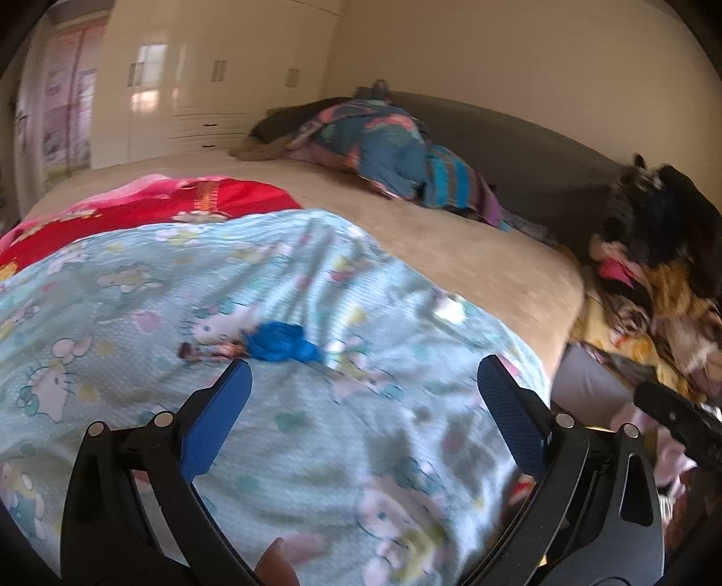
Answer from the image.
* **est. distance the blue crumple located at (282,345) to the spot at pixel (225,325) (millimetres):** 82
* **depth of the spot at pixel (548,208) (millimetres):** 1195
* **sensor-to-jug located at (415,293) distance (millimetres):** not in frame
* **the spot at pixel (481,104) depth estimate (millimetres):** 1477
